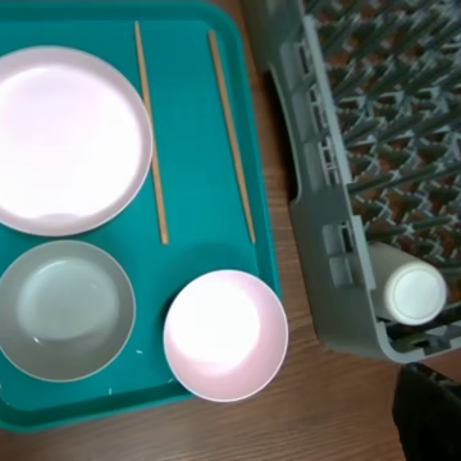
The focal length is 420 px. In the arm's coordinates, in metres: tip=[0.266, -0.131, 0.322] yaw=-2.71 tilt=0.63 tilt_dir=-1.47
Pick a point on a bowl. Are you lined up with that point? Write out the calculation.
Bowl: pixel (63, 302)
Going straight down, the gripper lands at: (121, 310)
Offset right in the image ≈ -0.053 m
Offset up in the image ≈ 0.007 m
Image right, in the arm's axes = (cos(yaw), sin(yaw)) = (cos(-2.71), sin(-2.71)) = (-0.908, -0.418)
Image up, in the arm's axes = (-sin(yaw), cos(yaw)) = (0.418, -0.908)
Move = offset right × image right + offset up × image up = -0.053 × (-0.908, -0.418) + 0.007 × (0.418, -0.908) = (0.051, 0.016) m
Target = tip + move = (0.266, -0.131) + (0.051, 0.016) = (0.317, -0.115) m
Length of the move = √(0.051² + 0.016²) = 0.053 m
Lined up (within 0.02 m)? 0.053 ≥ 0.02, so no
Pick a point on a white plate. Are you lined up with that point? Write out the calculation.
White plate: pixel (51, 133)
Going straight down, the gripper lands at: (121, 310)
Offset right in the image ≈ -0.073 m
Offset up in the image ≈ 0.172 m
Image right, in the arm's axes = (cos(yaw), sin(yaw)) = (cos(-2.71), sin(-2.71)) = (-0.908, -0.418)
Image up, in the arm's axes = (-sin(yaw), cos(yaw)) = (0.418, -0.908)
Move = offset right × image right + offset up × image up = -0.073 × (-0.908, -0.418) + 0.172 × (0.418, -0.908) = (0.138, -0.126) m
Target = tip + move = (0.266, -0.131) + (0.138, -0.126) = (0.404, -0.257) m
Length of the move = √(0.138² + (-0.126)²) = 0.187 m
Lined up (within 0.02 m)? 0.187 ≥ 0.02, so no
